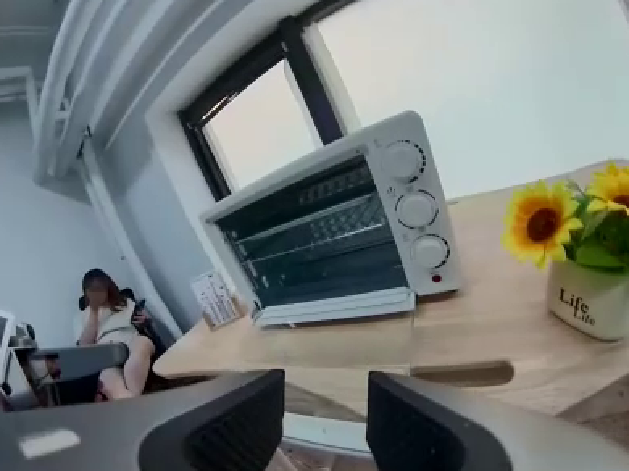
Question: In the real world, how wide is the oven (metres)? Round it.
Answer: 0.26 metres

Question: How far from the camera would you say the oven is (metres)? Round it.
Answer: 0.39 metres

